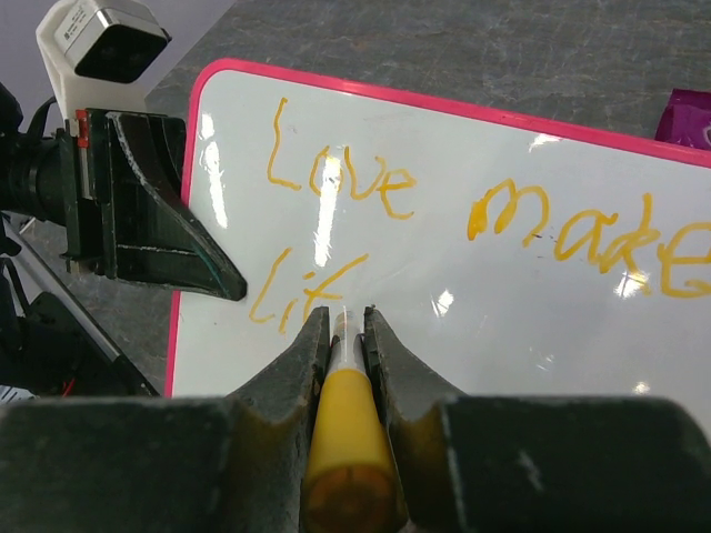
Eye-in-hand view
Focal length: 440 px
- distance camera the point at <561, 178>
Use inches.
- 7.1in
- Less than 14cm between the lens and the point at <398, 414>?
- yes
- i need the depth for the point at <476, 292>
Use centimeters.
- 20.3cm
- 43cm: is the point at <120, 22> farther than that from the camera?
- no
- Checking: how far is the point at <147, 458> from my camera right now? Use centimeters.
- 3.2cm
